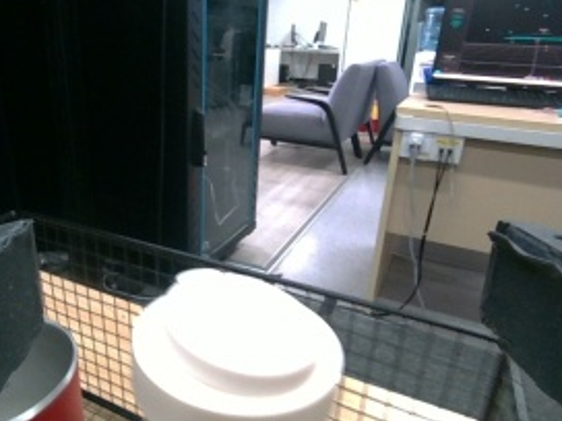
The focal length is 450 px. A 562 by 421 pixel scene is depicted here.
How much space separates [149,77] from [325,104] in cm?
205.3

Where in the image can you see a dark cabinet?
[209,104]

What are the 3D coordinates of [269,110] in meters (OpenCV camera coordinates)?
(-0.089, -0.715, 3.210)

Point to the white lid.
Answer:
(236, 355)

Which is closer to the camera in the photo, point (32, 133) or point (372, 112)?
point (32, 133)

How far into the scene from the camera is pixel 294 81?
15.474 ft

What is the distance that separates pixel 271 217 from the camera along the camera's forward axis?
2383mm

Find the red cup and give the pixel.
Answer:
[34, 413]

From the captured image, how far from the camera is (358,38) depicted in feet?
14.510

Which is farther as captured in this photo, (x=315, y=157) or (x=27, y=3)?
(x=315, y=157)

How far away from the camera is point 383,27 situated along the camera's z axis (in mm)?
4334

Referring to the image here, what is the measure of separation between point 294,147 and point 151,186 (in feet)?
8.355

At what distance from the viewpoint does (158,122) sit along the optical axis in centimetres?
127.6

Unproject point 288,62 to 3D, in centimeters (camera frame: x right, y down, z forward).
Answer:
(6.3, -152.7, 466.7)

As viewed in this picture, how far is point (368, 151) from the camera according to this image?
361.0 centimetres

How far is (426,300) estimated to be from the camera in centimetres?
181.1

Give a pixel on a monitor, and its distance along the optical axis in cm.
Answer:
[548,29], 160.0 cm

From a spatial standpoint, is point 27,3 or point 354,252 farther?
point 354,252

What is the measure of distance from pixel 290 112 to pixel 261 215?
108.8 cm

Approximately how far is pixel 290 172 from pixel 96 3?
81.16 inches

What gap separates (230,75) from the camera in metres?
1.577
